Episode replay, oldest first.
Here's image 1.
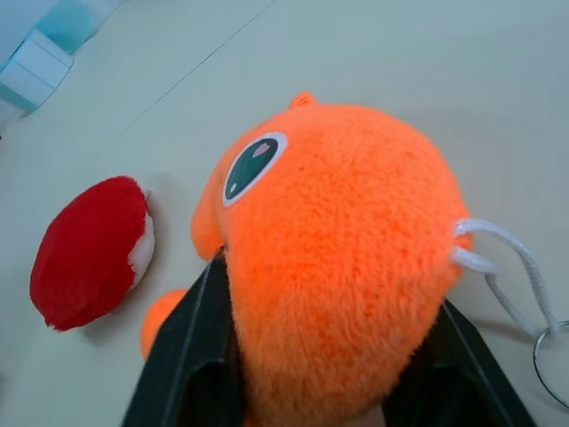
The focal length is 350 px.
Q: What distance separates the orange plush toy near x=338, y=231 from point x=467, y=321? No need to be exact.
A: Around 3 cm
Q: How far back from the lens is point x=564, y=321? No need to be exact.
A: Around 8 cm
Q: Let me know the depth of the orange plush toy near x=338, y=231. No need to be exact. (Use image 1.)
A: Around 6 cm
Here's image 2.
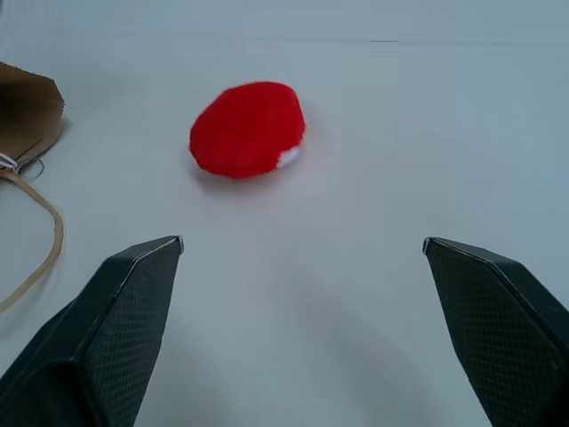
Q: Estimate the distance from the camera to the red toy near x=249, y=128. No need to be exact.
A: Around 19 cm
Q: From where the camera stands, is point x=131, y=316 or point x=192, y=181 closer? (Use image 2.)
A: Point x=131, y=316
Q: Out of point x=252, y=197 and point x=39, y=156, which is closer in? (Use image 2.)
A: Point x=252, y=197
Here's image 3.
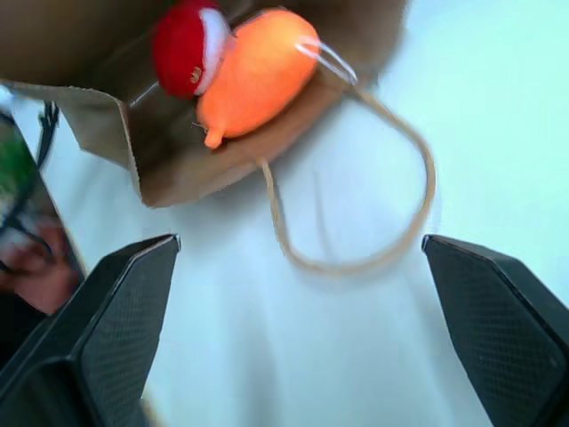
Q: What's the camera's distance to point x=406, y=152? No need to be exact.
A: Around 17 cm
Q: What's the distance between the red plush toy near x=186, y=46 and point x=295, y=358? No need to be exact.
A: Around 17 cm
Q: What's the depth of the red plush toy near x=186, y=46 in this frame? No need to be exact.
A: Around 19 cm
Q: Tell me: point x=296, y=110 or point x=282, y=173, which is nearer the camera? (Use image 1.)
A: Point x=282, y=173
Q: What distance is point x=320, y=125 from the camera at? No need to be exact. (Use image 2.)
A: Around 23 cm
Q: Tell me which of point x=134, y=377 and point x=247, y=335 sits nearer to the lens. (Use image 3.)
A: Point x=134, y=377
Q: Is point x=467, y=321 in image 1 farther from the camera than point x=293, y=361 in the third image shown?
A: Nope
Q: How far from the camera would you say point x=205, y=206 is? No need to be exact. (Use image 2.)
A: Around 20 cm
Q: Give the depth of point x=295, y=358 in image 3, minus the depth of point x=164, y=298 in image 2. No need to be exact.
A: 7 cm
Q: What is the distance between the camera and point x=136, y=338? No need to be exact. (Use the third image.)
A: Around 7 cm
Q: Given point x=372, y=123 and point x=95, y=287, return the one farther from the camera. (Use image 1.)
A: Point x=95, y=287
